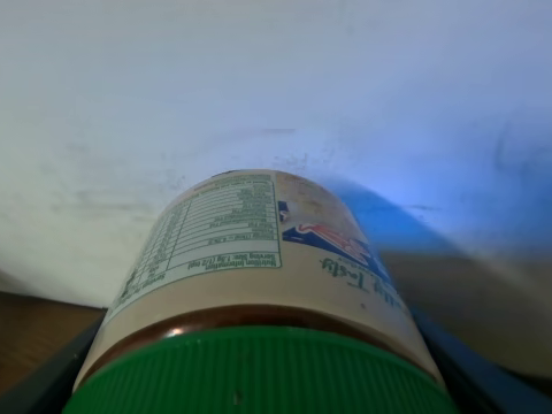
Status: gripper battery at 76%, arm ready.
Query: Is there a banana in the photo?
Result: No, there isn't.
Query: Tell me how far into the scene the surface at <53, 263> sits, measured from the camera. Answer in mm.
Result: The surface at <53, 263> is at a depth of 299 mm.
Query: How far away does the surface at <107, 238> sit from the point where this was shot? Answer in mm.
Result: The surface at <107, 238> lies at roughly 234 mm from the camera.
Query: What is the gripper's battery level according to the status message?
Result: The gripper's battery is at 76%.
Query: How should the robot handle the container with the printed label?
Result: Grip it firmly around its sides and keep it steady so it doesn't slip or drop.
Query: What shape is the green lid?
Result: Round, with a ridged edge
